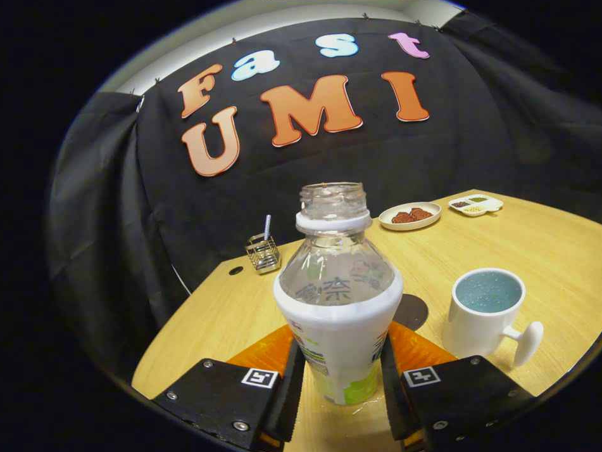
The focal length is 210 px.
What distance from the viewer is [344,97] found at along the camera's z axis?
23.25 inches

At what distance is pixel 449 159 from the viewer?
23.97 inches

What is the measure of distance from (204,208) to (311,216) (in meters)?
0.790

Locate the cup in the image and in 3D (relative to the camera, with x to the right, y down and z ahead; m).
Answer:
[485,314], at (0.132, 0.076, 0.093)

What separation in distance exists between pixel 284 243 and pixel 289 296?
695 mm

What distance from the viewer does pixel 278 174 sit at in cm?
70.1

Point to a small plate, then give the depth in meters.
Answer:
[409, 215], 0.513 meters

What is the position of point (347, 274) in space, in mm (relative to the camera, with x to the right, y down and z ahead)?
(18, 22, 79)

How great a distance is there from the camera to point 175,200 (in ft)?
2.495

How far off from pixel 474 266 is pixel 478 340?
200 millimetres

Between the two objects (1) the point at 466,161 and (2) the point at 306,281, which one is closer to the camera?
(2) the point at 306,281

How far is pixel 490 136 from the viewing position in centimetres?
52.9

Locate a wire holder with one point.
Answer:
[263,251]

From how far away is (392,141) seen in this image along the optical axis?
2.045ft

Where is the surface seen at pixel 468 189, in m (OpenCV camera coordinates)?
(0.664, -0.185, 0.630)

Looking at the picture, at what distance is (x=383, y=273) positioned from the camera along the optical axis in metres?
0.082

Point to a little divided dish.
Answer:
(476,205)

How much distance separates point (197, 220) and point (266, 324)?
63.3 centimetres

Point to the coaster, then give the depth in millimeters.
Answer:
(411,310), 224 millimeters

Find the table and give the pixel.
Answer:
[552,250]

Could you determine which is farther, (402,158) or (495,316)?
(402,158)

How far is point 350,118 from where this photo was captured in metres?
0.615

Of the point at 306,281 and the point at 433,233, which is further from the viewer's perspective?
the point at 433,233
